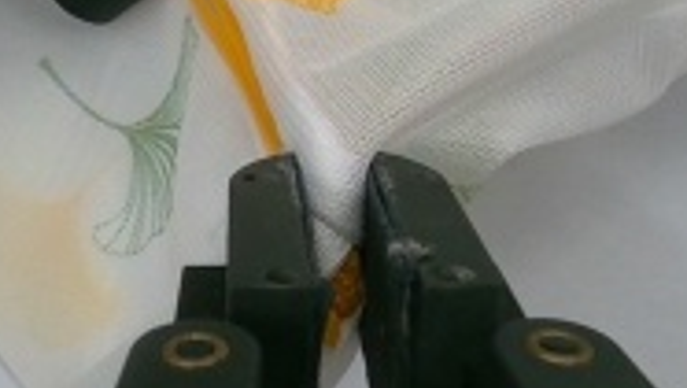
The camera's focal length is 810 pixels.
Tell me: the spot at pixel 253,312 or the spot at pixel 385,31, which is nearer the camera?
A) the spot at pixel 253,312
B) the spot at pixel 385,31
A
The spot at pixel 168,378 or the spot at pixel 238,94: which one is farther away from the camera?
A) the spot at pixel 168,378
B) the spot at pixel 238,94
B
depth of the spot at pixel 467,94 relative to the spot at pixel 618,356, how much more
A) 2.1 inches
B) 5.0 inches
C) 3.2 inches
A
Camera distance of the spot at pixel 38,278?
A) 7.1 inches
B) 12.8 inches
A
How far from the spot at pixel 467,94 is the spot at pixel 253,312?
A) 2.4 inches
B) 4.2 inches
A
How long would a straight line from the spot at pixel 618,356 to the spot at pixel 168,378 be?
A) 1.5 inches
B) 4.2 inches
C) 2.5 inches
A
Between the spot at pixel 38,278 and the spot at pixel 238,94, how far is it?
A) 1.2 inches
B) 2.5 inches
B
